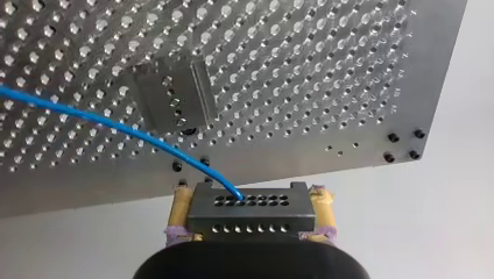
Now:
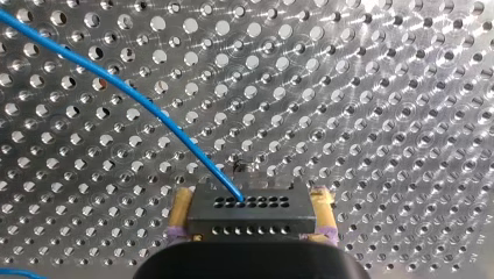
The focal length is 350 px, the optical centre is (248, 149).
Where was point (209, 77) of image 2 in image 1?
out of view
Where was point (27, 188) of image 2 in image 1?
out of view
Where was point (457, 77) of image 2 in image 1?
out of view
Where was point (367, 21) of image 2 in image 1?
out of view
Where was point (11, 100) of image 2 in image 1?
out of view
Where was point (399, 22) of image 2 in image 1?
out of view
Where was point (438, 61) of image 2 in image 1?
out of view
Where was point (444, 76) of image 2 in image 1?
out of view
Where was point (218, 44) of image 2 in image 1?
out of view
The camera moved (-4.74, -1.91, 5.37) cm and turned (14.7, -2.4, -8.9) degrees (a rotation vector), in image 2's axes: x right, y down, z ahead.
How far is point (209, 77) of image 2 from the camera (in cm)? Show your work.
Same point in image 1: out of view, so can't triangulate
Depth by eye ~ 24.6 cm
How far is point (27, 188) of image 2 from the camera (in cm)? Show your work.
Same point in image 1: out of view, so can't triangulate
Depth by eye ~ 27.0 cm
